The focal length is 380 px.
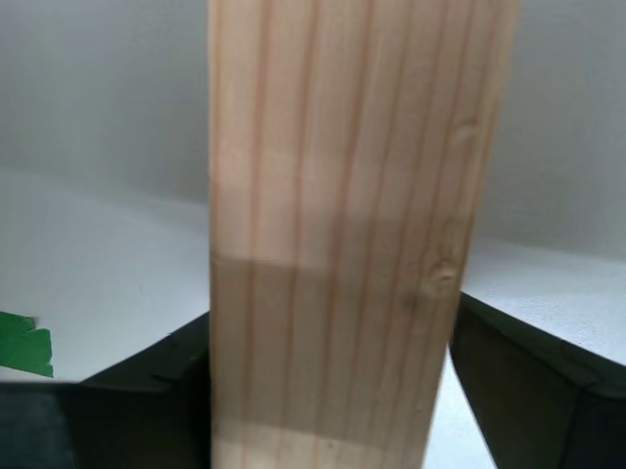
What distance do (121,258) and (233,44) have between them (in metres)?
0.108

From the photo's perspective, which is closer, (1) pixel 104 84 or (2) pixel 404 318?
(2) pixel 404 318

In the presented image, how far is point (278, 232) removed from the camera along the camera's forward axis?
6.2 centimetres

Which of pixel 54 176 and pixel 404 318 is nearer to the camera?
pixel 404 318

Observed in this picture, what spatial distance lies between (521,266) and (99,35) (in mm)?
149

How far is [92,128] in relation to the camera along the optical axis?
12.5 centimetres

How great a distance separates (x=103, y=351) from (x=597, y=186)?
0.181 metres

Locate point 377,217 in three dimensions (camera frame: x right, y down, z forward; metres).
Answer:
(0.009, -0.003, 0.061)

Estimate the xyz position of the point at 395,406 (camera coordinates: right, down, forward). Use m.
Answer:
(0.014, 0.032, 0.071)

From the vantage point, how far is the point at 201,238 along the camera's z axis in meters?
0.130

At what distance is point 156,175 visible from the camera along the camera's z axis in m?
0.126

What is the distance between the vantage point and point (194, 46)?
0.113 m

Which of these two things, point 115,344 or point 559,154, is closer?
point 559,154

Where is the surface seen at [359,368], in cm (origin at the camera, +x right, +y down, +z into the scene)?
(0.7, 2.4, 6.8)

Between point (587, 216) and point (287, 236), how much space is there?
0.312ft

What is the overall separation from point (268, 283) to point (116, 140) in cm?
9.4

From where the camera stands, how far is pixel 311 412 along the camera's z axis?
2.80 inches

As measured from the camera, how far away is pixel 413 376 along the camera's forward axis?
2.71 inches

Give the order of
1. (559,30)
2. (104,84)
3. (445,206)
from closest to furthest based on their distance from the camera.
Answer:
(445,206)
(559,30)
(104,84)

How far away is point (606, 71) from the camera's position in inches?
3.85

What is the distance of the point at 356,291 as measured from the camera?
6.4 centimetres

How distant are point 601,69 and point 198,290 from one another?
0.138 meters

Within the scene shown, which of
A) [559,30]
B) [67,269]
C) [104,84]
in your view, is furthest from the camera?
[67,269]
